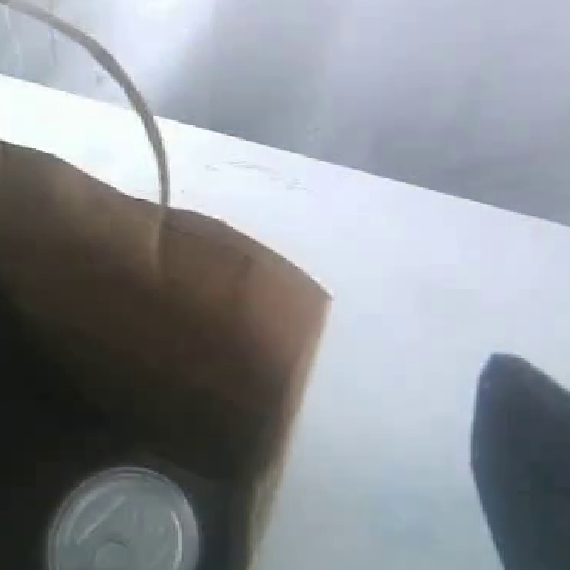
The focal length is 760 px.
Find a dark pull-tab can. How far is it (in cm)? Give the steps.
Position in the image: (122, 541)
Edge pixels: (47, 537), (198, 537)
Size in pixels = 198 − 47 = 151 px
Physical size ≈ 8.9 cm
Distance = focal length × physical size / size in pixels = 760 × 8.9 / 151 = 44.8 cm
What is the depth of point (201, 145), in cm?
68.8
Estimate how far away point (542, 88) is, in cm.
66.3
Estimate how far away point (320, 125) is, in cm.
75.7
